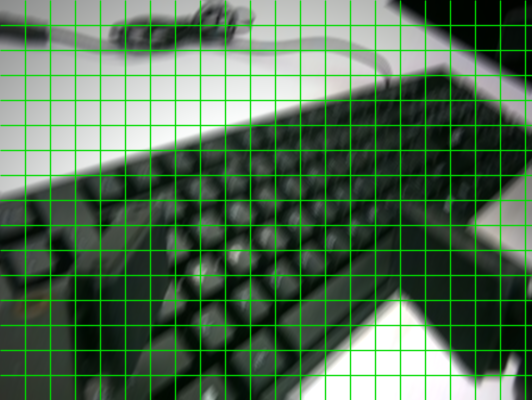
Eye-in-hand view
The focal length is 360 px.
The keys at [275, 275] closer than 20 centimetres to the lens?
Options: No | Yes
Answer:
Yes
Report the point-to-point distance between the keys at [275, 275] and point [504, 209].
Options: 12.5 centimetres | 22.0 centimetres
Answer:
22.0 centimetres
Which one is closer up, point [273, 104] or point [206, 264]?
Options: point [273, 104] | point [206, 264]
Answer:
point [206, 264]
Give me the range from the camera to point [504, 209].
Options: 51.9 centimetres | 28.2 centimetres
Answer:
28.2 centimetres
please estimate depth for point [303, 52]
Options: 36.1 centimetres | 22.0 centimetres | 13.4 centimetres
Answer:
36.1 centimetres
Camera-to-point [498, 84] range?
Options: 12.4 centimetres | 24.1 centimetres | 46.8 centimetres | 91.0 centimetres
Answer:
46.8 centimetres
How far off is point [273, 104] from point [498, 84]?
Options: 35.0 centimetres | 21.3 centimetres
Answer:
35.0 centimetres
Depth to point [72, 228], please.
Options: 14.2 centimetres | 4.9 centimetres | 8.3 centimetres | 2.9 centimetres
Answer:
14.2 centimetres
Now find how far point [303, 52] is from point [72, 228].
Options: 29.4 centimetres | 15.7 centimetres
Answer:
29.4 centimetres
